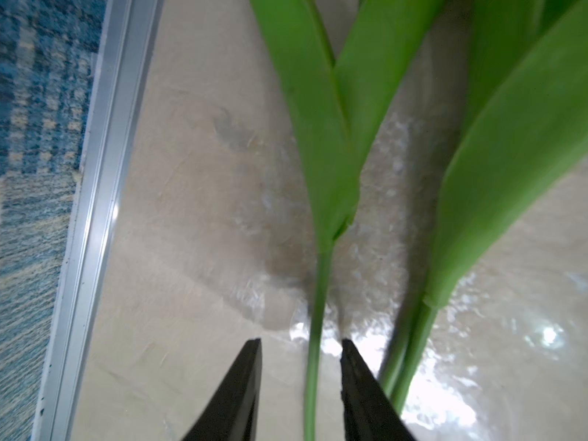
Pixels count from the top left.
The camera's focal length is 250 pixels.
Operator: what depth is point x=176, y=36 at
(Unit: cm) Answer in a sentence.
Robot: Relative to the camera, point x=176, y=36 sits at a depth of 8.5 centimetres.
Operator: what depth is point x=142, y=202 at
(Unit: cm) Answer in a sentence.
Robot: Relative to the camera, point x=142, y=202 sits at a depth of 10.4 centimetres.
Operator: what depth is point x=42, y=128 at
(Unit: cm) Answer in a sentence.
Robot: Relative to the camera, point x=42, y=128 sits at a depth of 13.4 centimetres.
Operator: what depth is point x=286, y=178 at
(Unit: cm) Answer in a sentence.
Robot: Relative to the camera, point x=286, y=178 sits at a depth of 8.9 centimetres.
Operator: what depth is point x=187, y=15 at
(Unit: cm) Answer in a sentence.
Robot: Relative to the camera, point x=187, y=15 sits at a depth of 8.2 centimetres.
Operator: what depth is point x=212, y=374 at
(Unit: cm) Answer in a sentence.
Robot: Relative to the camera, point x=212, y=374 sits at a depth of 12.0 centimetres.
